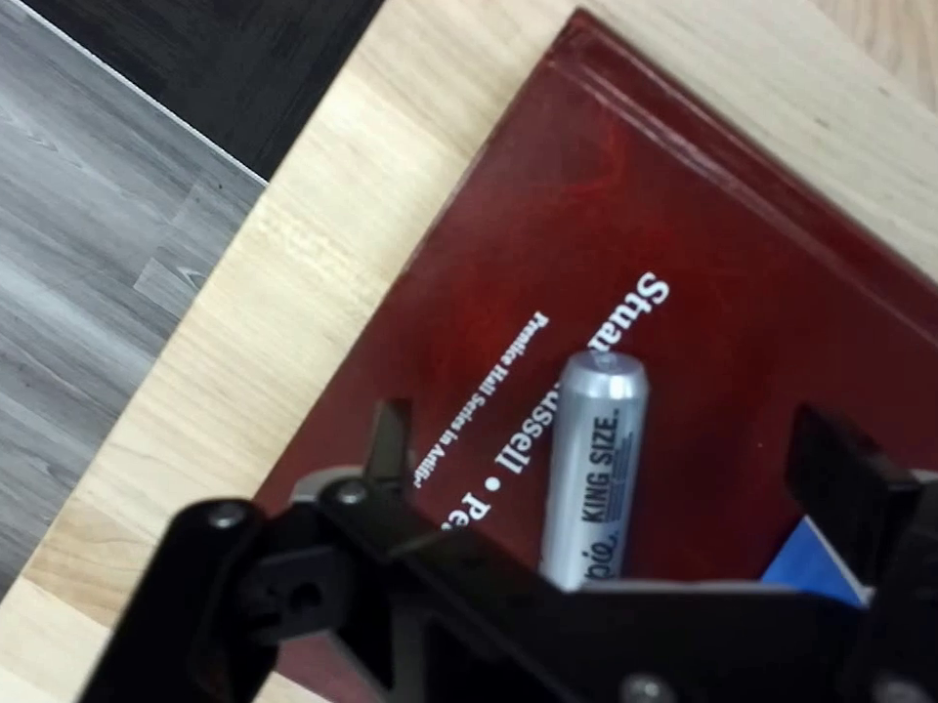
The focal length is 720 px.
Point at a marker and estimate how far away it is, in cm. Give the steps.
Position in the image: (596, 469)
Opposite edges: (550, 465), (636, 475)
Size in the image = sqrt((636 - 550)^2 + (475 - 465)^2) = 87 px
Physical size ≈ 2.0 cm
Depth = focal length * physical size / size in the image = 720 * 2.0 / 87 = 16.6 cm
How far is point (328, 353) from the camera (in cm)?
22.2
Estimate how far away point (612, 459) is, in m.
0.165
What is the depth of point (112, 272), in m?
1.134
